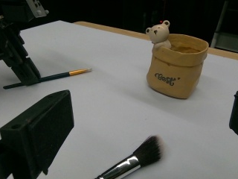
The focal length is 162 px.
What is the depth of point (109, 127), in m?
0.207
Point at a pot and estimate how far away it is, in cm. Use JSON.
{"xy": [176, 67], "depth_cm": 21.8}
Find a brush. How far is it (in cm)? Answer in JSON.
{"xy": [59, 75], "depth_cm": 29.8}
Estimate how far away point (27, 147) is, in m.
0.056
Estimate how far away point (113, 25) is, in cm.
155.6
